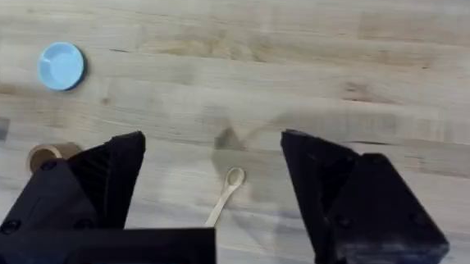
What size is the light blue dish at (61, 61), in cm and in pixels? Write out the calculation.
Actual size ≈ 7.8 cm
Edges: (61, 43), (61, 90)
Size in pixels = 90 - 43 = 47 px
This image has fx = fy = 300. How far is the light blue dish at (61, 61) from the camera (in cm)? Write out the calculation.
Distance from the camera = focal length · actual size / size in pixels = 300 · 7.8 / 47 = 49.8 cm
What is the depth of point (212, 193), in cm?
45.3
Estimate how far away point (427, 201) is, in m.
0.415
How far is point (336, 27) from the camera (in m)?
0.445
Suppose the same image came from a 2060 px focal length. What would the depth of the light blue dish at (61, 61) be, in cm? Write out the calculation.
Distance from the camera = focal length · actual size / size in pixels = 2060 · 7.8 / 47 = 341.9 cm
